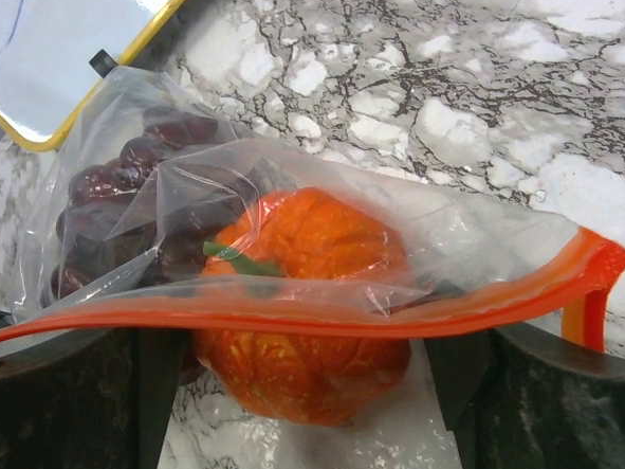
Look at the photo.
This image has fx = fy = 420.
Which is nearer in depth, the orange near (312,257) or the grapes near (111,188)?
The orange
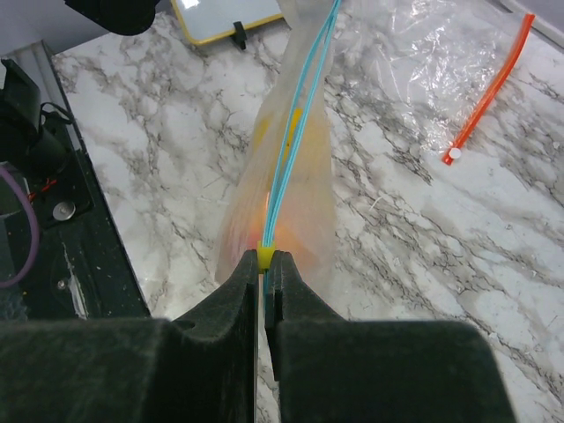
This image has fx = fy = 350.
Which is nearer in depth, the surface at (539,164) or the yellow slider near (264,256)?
The yellow slider near (264,256)
